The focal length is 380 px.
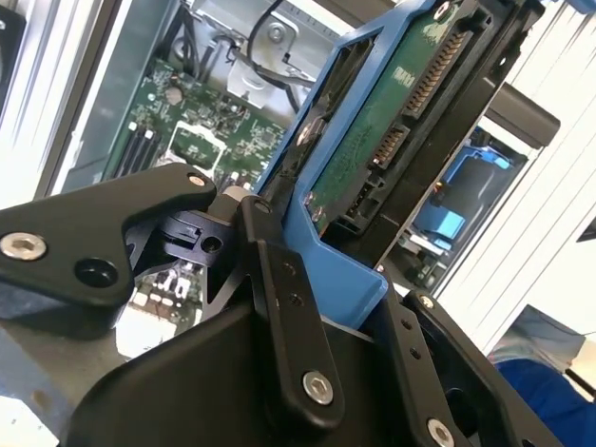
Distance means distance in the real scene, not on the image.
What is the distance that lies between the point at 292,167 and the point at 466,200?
13.24 inches

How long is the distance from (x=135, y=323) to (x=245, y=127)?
0.35 metres

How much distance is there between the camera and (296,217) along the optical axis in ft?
0.43

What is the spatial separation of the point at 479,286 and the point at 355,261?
619 mm

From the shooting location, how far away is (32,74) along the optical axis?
0.47 metres

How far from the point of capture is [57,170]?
0.35 metres

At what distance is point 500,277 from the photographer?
656 mm

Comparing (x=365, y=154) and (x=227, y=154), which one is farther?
(x=227, y=154)

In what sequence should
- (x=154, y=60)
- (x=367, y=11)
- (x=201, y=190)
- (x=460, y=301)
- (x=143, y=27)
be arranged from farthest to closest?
(x=460, y=301) → (x=154, y=60) → (x=143, y=27) → (x=367, y=11) → (x=201, y=190)

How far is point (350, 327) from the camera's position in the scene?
0.10 meters

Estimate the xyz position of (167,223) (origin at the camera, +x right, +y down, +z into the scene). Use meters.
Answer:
(-0.035, 0.000, 0.099)

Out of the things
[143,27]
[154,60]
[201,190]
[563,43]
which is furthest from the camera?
[563,43]

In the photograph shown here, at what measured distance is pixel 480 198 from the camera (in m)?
0.42

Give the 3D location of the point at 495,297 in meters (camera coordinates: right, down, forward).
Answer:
(0.352, 0.131, 0.671)

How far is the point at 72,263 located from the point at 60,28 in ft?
1.73

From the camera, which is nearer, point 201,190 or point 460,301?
point 201,190

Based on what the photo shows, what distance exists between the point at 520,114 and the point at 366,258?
0.34m

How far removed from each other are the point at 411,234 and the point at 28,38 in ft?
1.70

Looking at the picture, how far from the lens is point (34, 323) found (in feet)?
0.20

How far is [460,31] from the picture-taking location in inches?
4.32

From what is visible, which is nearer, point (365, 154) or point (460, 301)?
point (365, 154)

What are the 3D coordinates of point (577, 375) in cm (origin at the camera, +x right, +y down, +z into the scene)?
(89.4, 48.5, 120.4)

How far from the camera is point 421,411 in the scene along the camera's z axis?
75mm
